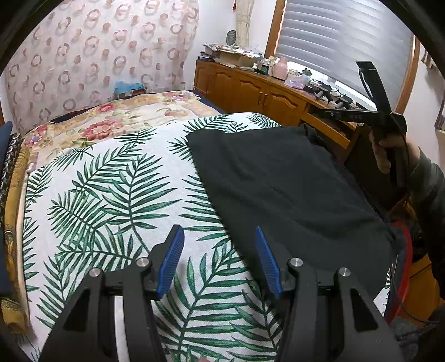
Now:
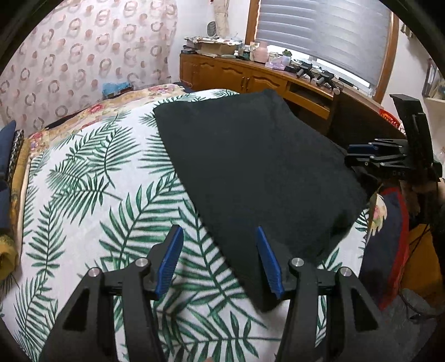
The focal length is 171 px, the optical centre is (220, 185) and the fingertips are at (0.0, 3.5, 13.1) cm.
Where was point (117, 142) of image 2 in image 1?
[143, 178]
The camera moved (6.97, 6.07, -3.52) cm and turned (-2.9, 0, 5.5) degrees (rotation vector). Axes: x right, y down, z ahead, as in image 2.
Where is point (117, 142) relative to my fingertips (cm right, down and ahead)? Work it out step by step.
Same point in image 1: (143, 178)
Lens distortion: too large to triangulate
Estimated depth ≈ 23.5 cm
Right of the camera ≈ -16.7 cm
Down from the camera ≈ -7.0 cm
From the fingertips = (right, down, depth) - fingertips = (-16.7, -7.0, 23.5) - (0.0, 3.5, 13.1) = (-16.7, -10.5, 10.4) cm
Between the fingers? no
